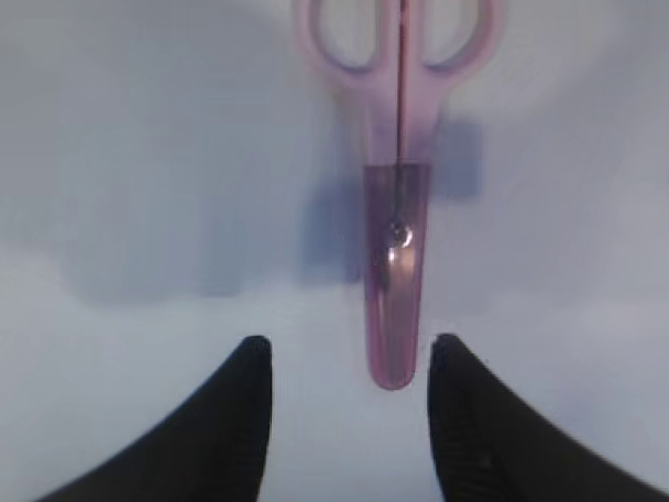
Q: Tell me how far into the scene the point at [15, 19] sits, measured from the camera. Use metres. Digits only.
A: 0.131
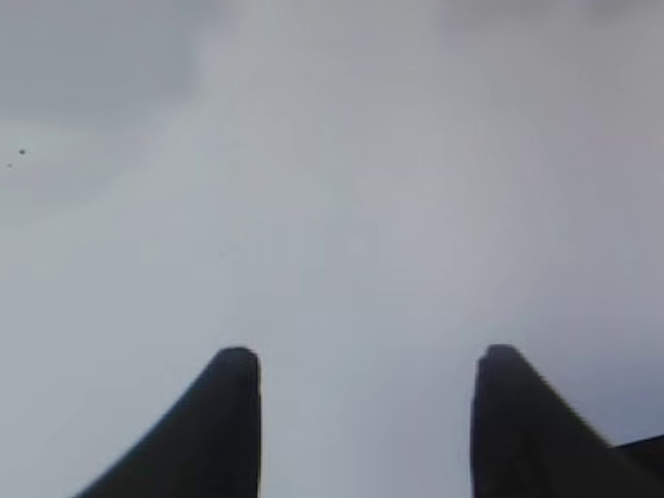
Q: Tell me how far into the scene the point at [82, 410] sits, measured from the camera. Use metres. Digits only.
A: 0.254
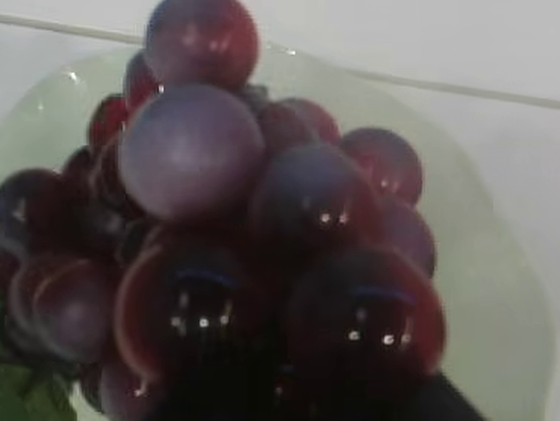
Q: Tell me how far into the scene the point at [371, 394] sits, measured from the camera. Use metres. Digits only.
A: 0.089
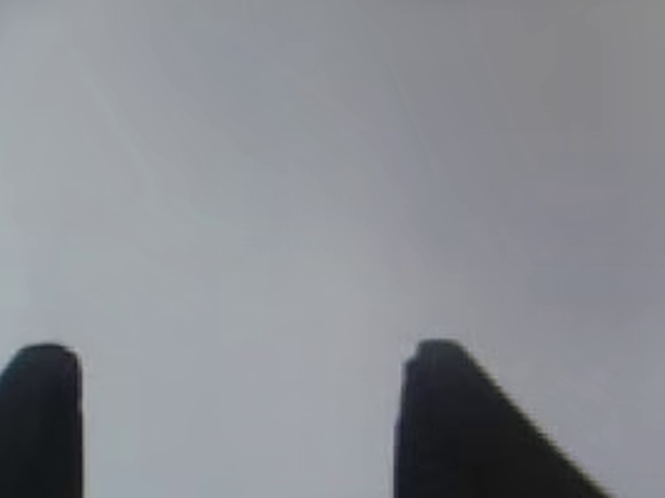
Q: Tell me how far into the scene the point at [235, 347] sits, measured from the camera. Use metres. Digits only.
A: 0.260
